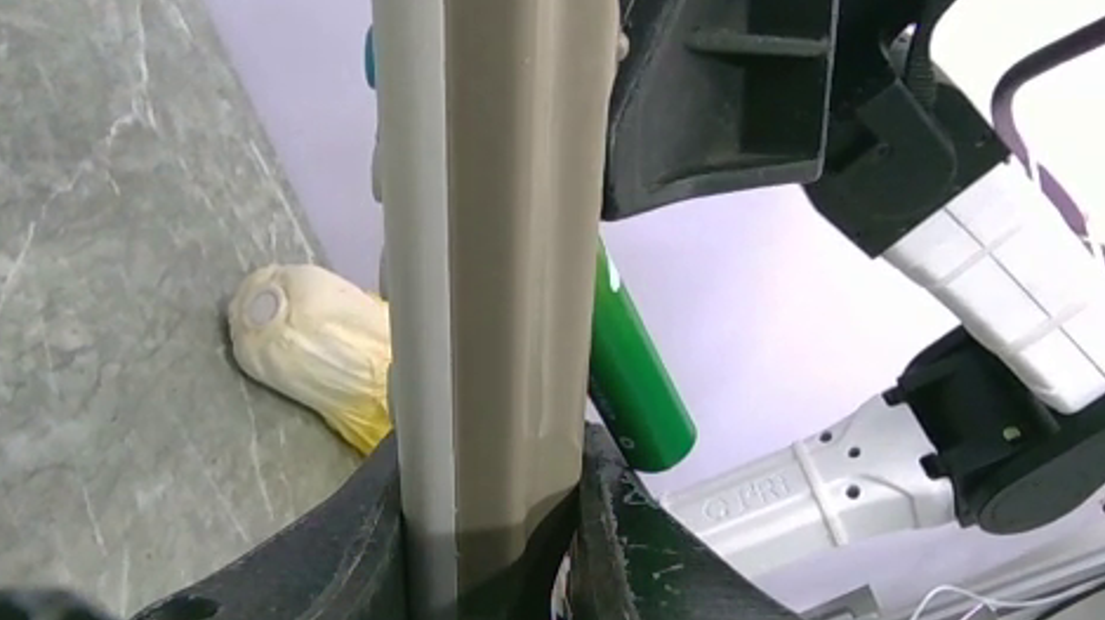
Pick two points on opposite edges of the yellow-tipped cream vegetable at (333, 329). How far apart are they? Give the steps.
True size ≈ 7.6 cm
Endpoints: (290, 394), (360, 291)
Size in pixels = √((360 - 290)² + (394 - 291)²) = 125 px
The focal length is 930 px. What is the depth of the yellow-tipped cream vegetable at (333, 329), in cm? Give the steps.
Depth = focal length · true size / size in pixels = 930 · 7.6 / 125 = 56.5 cm
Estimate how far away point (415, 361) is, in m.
0.091
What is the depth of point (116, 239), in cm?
48.2
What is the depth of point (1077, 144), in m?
0.747
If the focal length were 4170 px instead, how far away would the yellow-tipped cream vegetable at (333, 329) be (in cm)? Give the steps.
Depth = focal length · true size / size in pixels = 4170 · 7.6 / 125 = 253.5 cm
